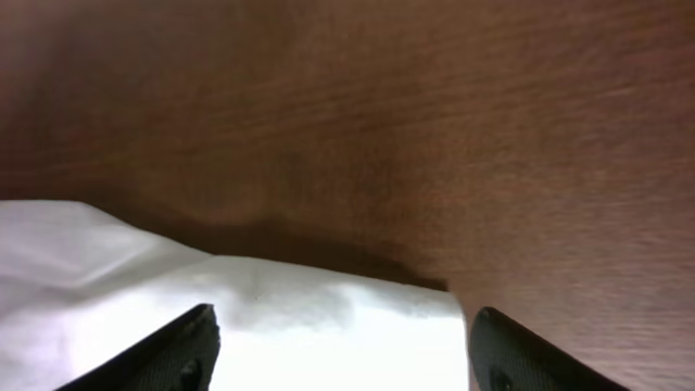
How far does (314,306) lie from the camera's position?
0.467 feet

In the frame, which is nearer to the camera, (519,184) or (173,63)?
(519,184)

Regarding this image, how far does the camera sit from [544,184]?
138mm

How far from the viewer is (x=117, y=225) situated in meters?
0.183

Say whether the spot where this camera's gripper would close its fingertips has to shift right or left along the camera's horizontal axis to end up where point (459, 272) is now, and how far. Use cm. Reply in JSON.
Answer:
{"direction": "right", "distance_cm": 4.8}

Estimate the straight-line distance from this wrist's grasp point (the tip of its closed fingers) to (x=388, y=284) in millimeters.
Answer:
53

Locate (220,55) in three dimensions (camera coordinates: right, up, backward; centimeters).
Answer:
(-6.3, 7.1, -18.0)

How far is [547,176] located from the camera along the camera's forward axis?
138mm

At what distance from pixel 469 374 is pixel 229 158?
145 millimetres

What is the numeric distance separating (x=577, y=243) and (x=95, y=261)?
224 millimetres

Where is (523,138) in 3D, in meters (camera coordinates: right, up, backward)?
(0.072, 0.022, -0.141)

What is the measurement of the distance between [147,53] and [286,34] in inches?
3.28

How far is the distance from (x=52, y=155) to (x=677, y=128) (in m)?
0.306

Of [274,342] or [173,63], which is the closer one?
[274,342]

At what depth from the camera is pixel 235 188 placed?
17.4 centimetres

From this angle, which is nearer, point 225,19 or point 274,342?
point 274,342

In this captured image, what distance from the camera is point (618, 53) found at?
133 millimetres

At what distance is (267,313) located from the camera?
0.145 metres

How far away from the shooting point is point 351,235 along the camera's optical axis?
6.21 inches

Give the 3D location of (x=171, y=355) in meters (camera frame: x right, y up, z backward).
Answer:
(-0.035, -0.032, -0.070)

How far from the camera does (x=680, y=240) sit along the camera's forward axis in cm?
12.6

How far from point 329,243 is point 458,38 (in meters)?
0.105

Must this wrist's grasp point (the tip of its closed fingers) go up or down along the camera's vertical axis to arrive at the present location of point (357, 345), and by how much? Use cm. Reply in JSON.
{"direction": "down", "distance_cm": 2.5}

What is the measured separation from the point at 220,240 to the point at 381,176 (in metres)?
0.086

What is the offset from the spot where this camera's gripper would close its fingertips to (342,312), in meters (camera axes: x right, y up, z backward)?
(0.000, -0.012, -0.045)
